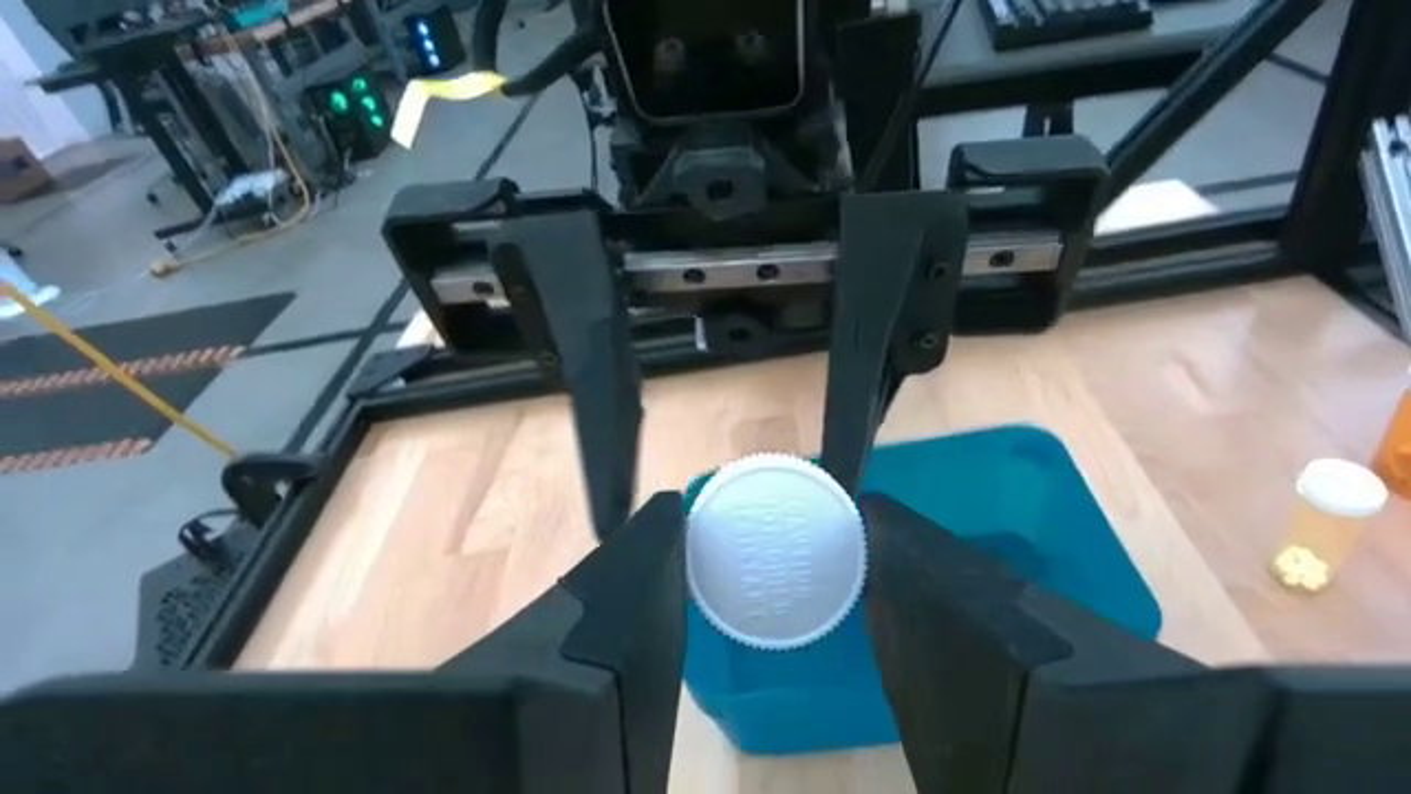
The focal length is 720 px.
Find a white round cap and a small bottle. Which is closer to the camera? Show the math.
White round cap: at (777, 539), depth ≈ 9.5 cm
Small bottle: at (1345, 495), depth ≈ 29.0 cm
Compare the depths: 9.5 < 29.0
Answer: white round cap
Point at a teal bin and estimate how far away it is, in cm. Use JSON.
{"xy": [993, 481], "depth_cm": 34.2}
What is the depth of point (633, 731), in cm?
6.7
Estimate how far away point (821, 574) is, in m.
0.10
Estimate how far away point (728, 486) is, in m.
0.10
